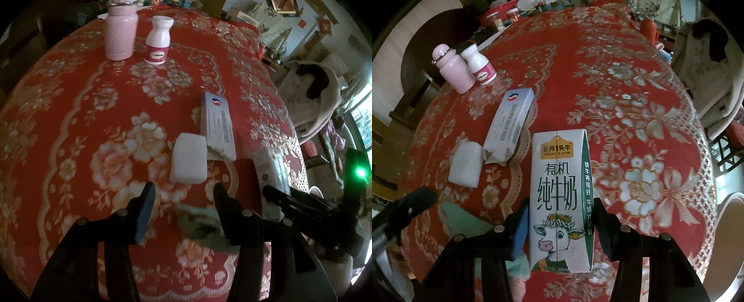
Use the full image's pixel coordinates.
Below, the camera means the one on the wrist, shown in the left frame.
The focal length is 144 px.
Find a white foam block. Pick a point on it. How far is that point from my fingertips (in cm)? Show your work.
Where the fingertips would meet: at (183, 189), depth ≈ 13.1 cm
White foam block: at (189, 161), depth ≈ 16.2 cm
Forward = object depth − fingertip depth = 16.2 − 13.1 = 3.1 cm
Right of the fingertips ≈ 0.6 cm
Down from the fingertips ≈ -2.4 cm
Total distance = √(forward² + right² + down²) = √(3.1² + 0.6² + (-2.4)²) = 4.0 cm
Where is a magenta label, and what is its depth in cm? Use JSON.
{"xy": [157, 54], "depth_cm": 23.8}
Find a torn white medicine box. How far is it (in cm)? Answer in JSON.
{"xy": [217, 125], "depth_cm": 21.0}
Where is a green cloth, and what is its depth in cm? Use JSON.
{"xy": [204, 227], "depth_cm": 12.8}
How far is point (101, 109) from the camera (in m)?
0.19
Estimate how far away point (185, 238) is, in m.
0.15
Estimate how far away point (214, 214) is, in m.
0.13
